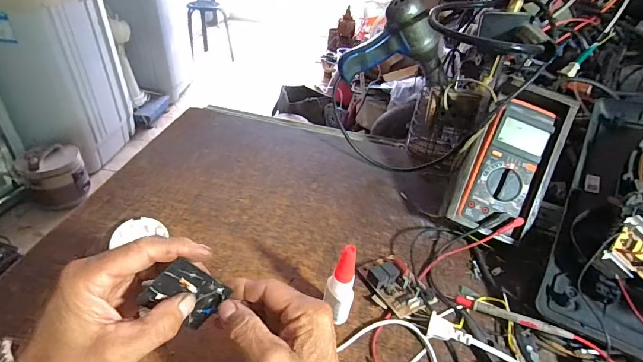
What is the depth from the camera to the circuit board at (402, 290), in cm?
42.8
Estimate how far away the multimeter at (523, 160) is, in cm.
49.5
